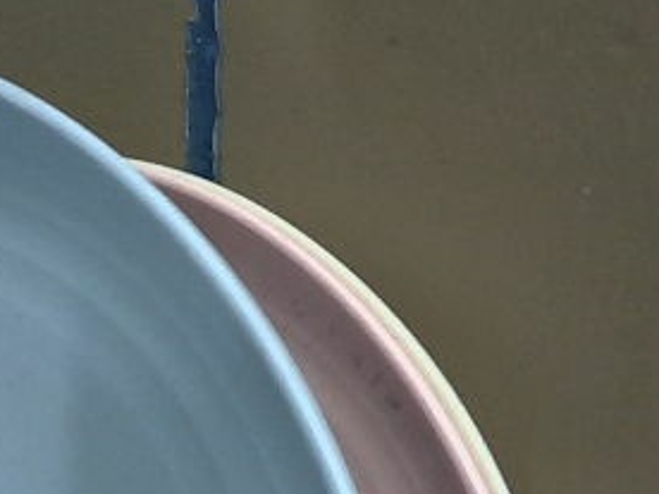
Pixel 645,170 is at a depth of 22 cm.
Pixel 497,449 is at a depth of 23 cm.
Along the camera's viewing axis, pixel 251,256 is 21 cm out.
